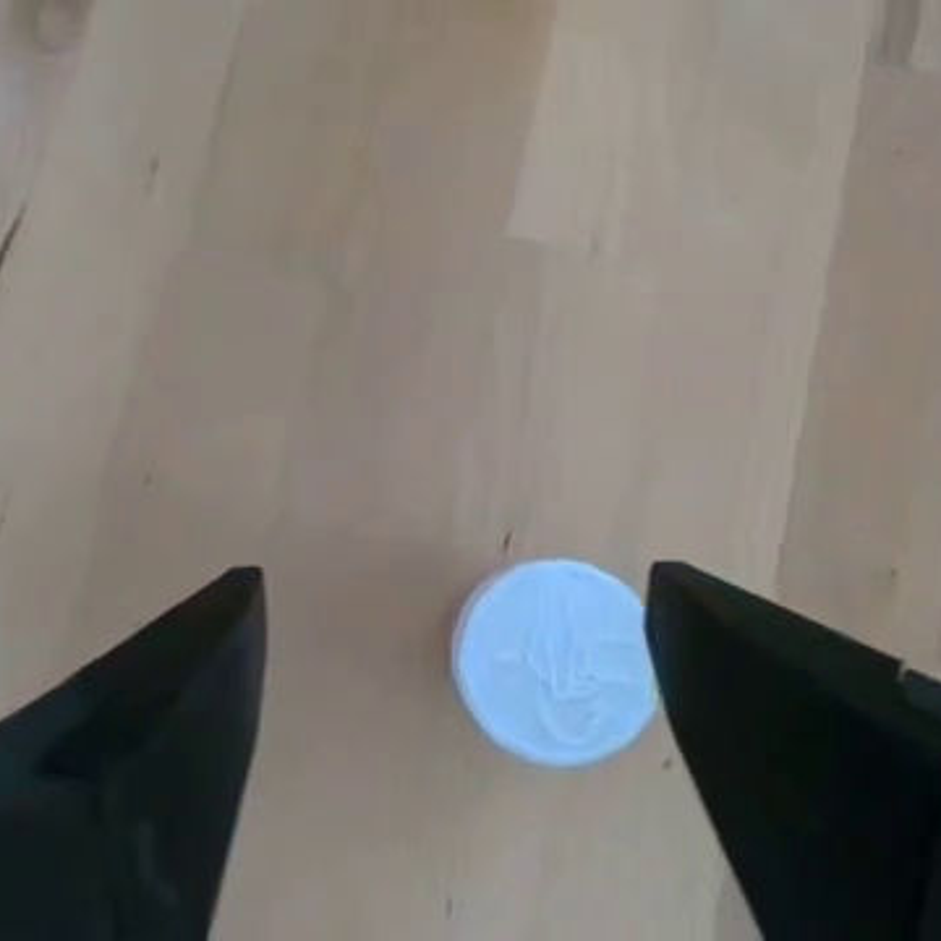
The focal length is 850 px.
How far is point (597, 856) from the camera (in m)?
0.223
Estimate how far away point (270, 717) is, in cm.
23.0
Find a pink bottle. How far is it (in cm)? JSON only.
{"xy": [550, 662], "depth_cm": 15.6}
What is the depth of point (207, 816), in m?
0.083
